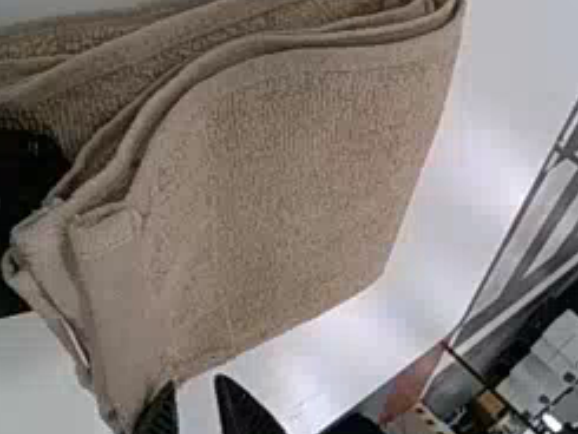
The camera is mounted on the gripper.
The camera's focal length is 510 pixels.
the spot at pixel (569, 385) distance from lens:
784.3cm
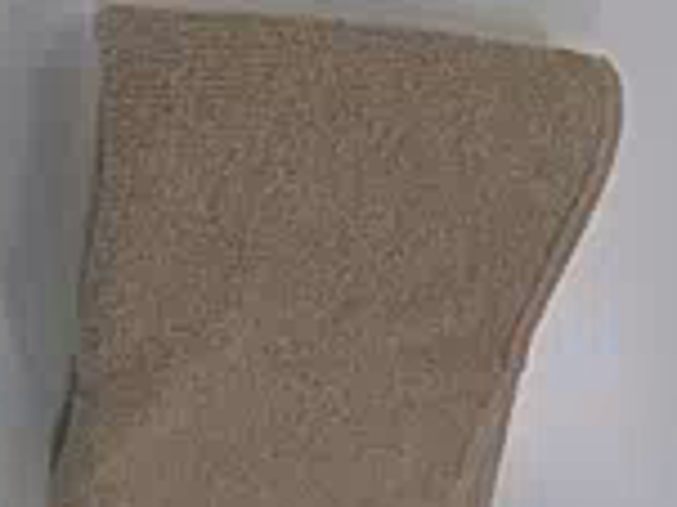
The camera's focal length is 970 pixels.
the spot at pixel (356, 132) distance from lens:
29.4cm
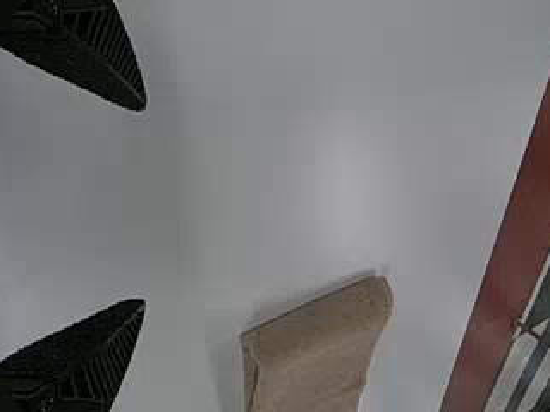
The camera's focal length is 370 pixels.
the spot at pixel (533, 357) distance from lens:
379.5cm
